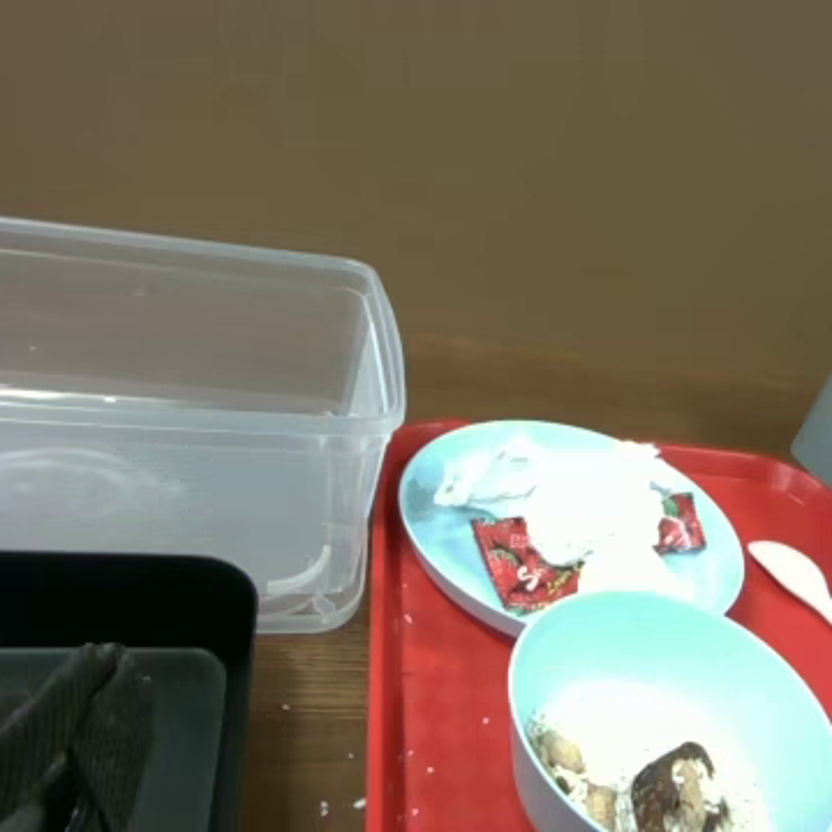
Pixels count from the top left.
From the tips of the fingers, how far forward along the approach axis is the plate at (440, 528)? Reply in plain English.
Counting only the direction the gripper points, the plate at (440, 528) is ahead of the jaw tips by 24.4 cm.

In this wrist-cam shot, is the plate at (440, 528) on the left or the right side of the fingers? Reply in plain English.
To bring the tool in line with the plate at (440, 528), nudge it left.

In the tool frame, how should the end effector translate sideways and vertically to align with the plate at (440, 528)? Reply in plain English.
In the tool frame, pointing the fingers straight at the plate at (440, 528) calls for a shift of 3.5 cm to the left and 14.3 cm down.

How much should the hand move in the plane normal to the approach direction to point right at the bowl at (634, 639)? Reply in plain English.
To center the bowl at (634, 639) on the tool axis, the gripper moves 5.2 cm to the right and 14.5 cm down.

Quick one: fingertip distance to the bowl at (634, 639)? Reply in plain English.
The bowl at (634, 639) lies roughly 22.7 cm from the fingertips.

